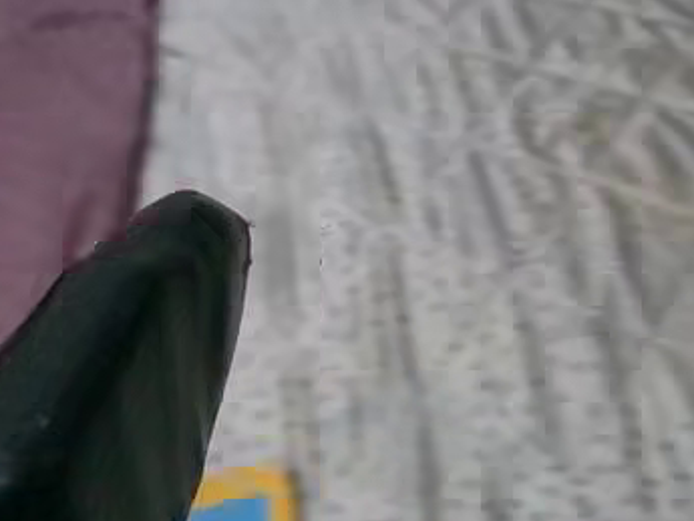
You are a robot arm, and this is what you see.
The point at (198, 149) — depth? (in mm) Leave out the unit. 664
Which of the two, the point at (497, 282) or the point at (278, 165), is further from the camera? point at (278, 165)
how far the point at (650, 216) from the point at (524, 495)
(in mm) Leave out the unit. 205
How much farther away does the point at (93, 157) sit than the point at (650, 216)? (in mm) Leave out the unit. 139
